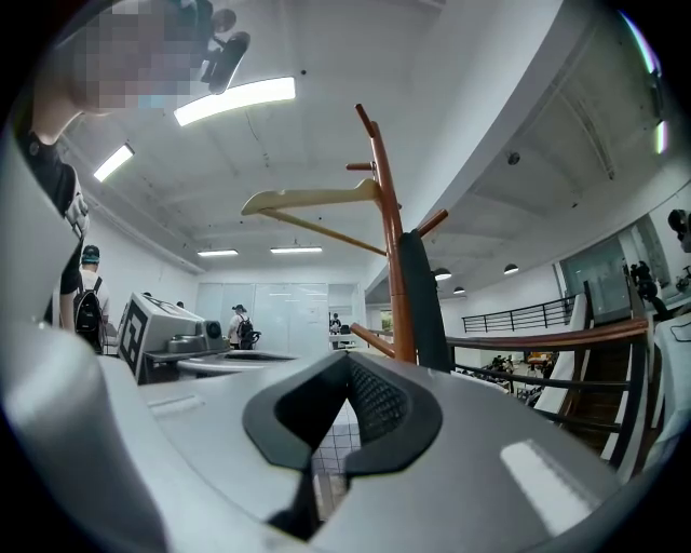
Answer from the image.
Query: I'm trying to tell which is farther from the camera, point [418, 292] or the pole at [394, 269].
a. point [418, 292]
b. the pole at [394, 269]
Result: b.
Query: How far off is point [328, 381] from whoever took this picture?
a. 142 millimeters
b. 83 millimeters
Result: b.
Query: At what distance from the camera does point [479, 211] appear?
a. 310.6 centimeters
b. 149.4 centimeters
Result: a.
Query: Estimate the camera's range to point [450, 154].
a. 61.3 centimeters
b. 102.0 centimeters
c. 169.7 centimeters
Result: b.
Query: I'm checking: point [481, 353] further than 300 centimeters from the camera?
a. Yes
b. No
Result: a.
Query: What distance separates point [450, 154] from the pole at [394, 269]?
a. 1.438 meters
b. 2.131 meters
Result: a.
